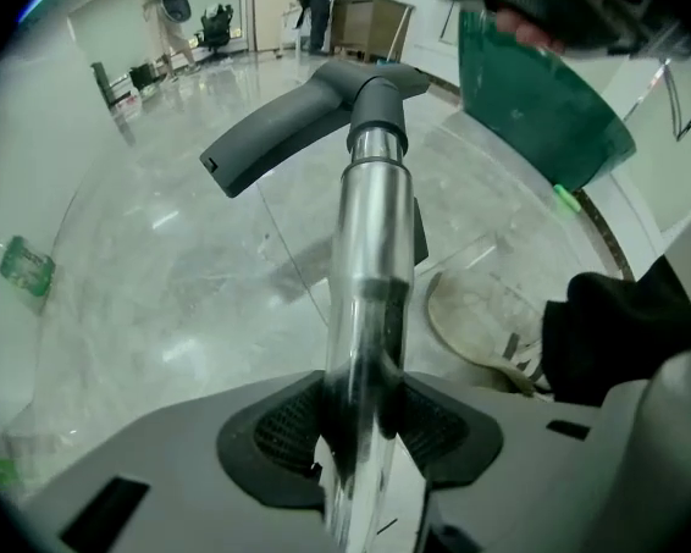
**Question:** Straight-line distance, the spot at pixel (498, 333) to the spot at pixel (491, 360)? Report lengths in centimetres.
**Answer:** 5.2 cm

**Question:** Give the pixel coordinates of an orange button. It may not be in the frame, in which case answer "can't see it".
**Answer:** can't see it

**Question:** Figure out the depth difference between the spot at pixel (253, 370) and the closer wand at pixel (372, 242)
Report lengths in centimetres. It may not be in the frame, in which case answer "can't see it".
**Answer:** 10.1 cm

